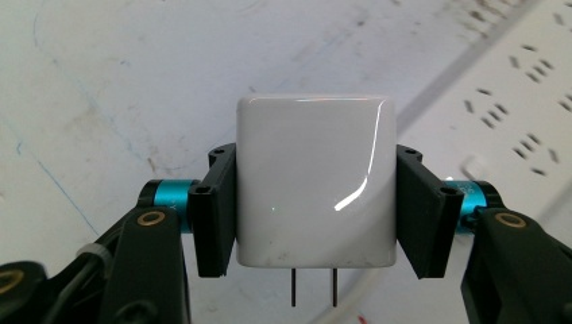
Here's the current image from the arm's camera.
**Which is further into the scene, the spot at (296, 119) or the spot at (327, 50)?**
the spot at (327, 50)

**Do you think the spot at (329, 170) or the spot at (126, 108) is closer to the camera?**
the spot at (329, 170)

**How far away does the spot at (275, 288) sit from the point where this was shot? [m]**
around 0.187m

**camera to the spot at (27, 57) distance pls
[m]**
around 0.213m

